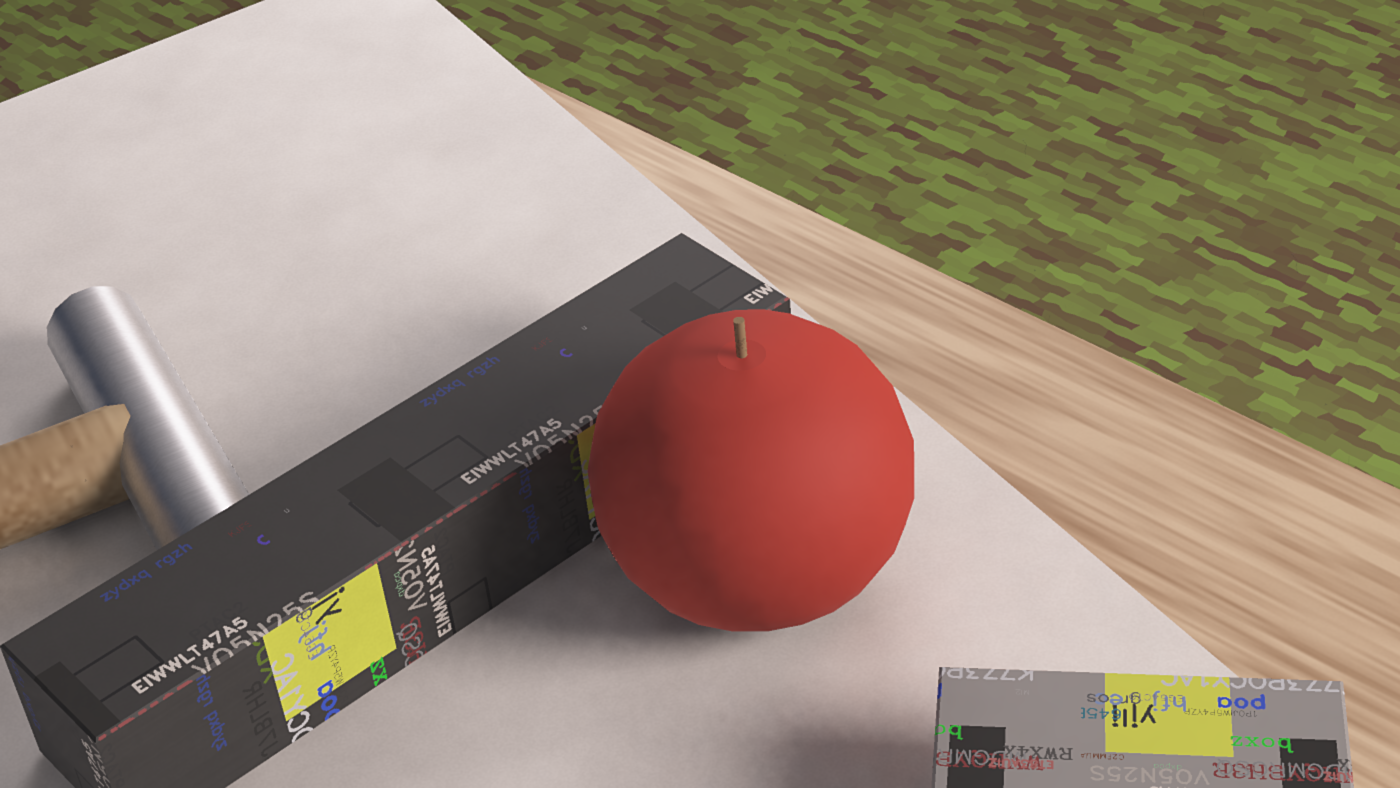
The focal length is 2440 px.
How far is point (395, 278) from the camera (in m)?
0.709
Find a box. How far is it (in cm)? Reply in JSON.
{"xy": [354, 550], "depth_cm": 56.8}
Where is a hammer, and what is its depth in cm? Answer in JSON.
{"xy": [116, 433], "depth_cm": 62.8}
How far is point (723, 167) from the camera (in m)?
1.837
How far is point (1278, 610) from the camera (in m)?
0.583
